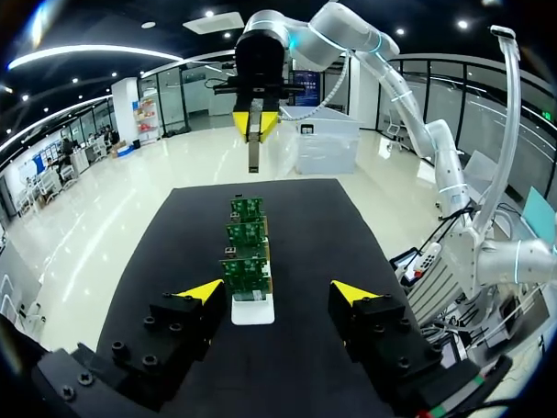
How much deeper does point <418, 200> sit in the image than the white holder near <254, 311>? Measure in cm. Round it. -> roughly 179 centimetres
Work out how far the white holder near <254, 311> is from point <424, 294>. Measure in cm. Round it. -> roughly 69 centimetres
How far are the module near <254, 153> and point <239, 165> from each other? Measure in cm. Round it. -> roughly 278 centimetres
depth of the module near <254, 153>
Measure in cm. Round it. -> roughly 23 centimetres
